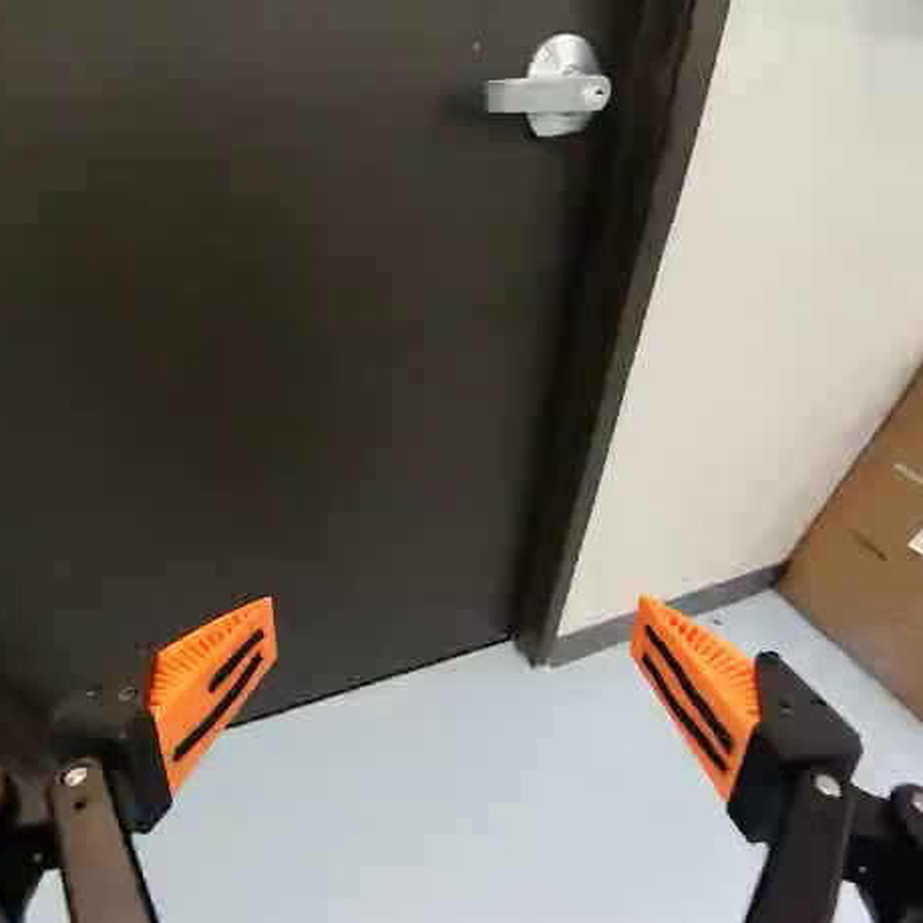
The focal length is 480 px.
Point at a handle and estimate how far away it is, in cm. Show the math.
Location: (556, 89)
Endpoints: (529, 64), (576, 131)
Span in pixels = √((576 - 529)² + (131 - 64)²) = 82 px
Actual span ≈ 7.8 cm
Depth = focal length × actual span / span in pixels = 480 × 7.8 / 82 = 45.7 cm
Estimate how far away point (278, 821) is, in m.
0.85
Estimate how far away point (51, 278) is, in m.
0.44
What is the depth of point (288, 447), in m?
0.61
